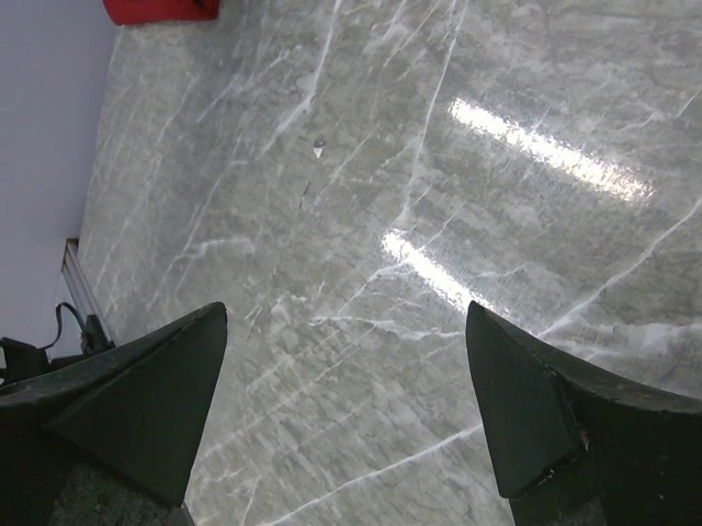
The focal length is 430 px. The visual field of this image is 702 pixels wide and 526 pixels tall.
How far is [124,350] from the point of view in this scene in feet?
0.33

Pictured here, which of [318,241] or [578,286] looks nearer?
[578,286]

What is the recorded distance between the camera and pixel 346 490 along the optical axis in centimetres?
29.9

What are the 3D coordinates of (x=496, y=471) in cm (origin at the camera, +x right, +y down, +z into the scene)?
(3.7, 5.7, 11.6)

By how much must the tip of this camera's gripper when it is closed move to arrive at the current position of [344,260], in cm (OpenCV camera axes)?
(-0.4, -1.9, 14.8)

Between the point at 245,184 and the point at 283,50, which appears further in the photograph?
the point at 245,184

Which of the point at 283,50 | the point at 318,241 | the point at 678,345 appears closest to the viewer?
the point at 678,345

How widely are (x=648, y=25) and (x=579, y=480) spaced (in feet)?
0.62

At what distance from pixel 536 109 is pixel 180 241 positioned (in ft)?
1.28

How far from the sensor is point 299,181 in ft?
1.08

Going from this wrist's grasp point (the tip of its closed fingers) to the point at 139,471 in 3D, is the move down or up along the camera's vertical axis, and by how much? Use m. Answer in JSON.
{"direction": "down", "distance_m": 0.027}

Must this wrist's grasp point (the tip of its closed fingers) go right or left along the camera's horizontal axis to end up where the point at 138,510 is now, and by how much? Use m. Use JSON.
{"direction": "left", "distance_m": 0.042}

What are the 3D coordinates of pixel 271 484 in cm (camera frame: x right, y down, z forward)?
(-7.4, 18.8, 35.9)

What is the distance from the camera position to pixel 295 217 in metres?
0.33

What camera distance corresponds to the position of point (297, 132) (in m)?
0.33

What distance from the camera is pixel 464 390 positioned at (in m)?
0.23

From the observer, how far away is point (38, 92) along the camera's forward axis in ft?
2.08

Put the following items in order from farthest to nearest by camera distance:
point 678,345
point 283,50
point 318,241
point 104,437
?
1. point 283,50
2. point 318,241
3. point 678,345
4. point 104,437

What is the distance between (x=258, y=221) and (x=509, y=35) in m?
0.24

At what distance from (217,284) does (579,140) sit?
1.095 feet

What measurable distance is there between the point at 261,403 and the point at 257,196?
0.18 m

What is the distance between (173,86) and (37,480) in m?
0.50

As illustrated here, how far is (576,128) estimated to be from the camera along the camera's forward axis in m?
0.20

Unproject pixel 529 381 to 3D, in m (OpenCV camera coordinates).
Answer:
(0.037, 0.026, 0.092)

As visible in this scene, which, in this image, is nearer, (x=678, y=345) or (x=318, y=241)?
(x=678, y=345)

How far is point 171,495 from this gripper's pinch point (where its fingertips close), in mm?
72

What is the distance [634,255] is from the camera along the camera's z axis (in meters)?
0.18
